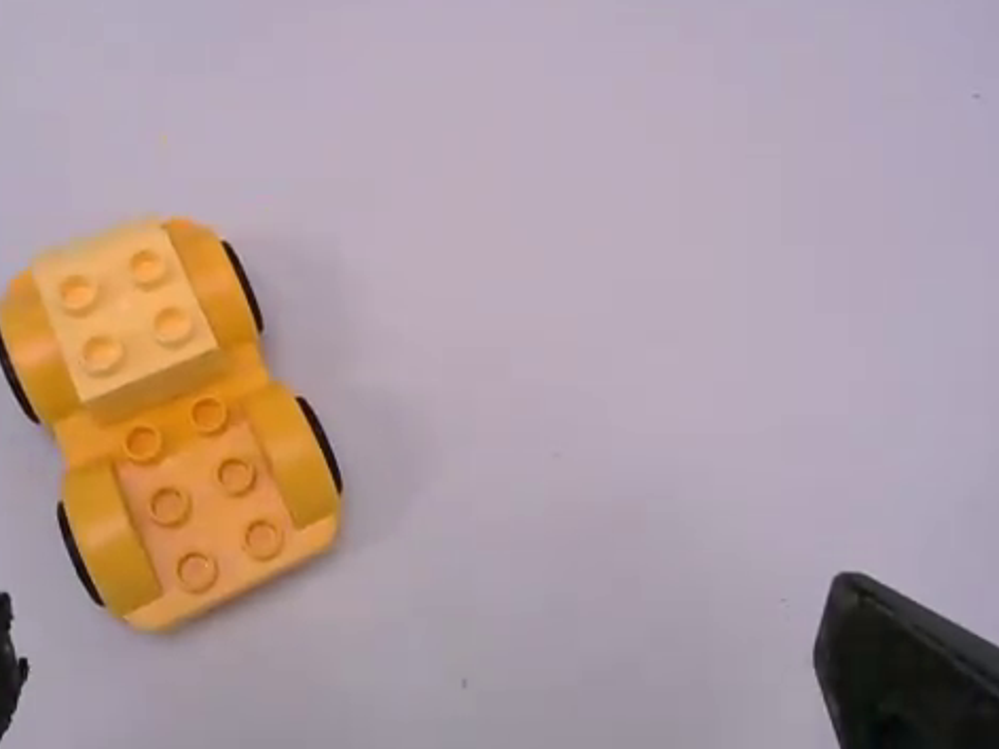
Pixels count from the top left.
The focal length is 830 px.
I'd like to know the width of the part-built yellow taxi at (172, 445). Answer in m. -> Maybe 0.051 metres.
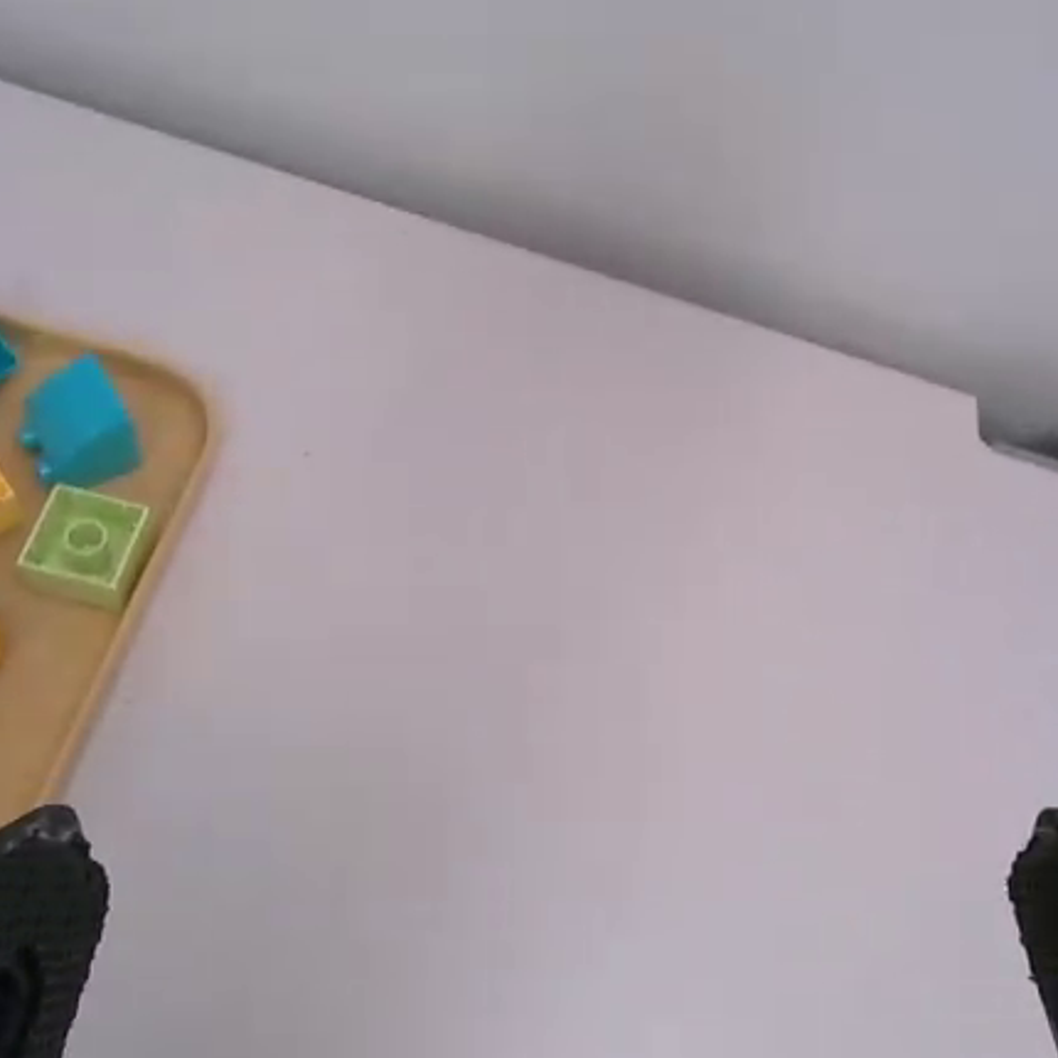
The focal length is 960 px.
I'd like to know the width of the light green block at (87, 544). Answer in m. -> Maybe 0.037 metres.
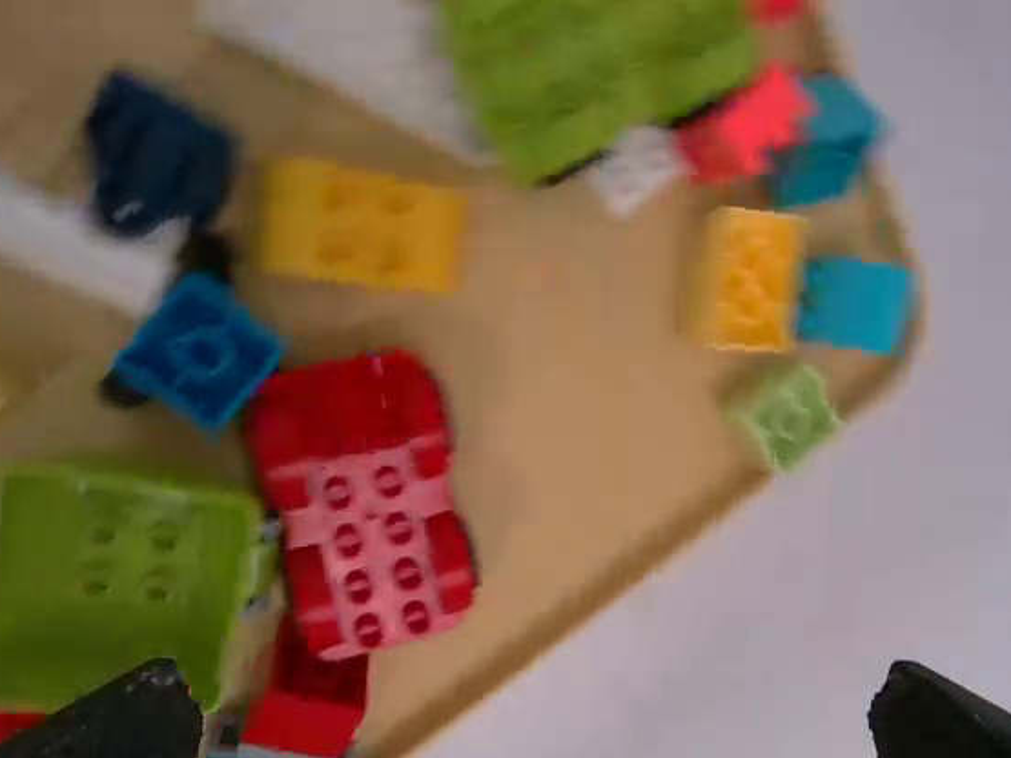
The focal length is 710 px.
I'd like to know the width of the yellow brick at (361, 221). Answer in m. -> Maybe 0.034 metres.
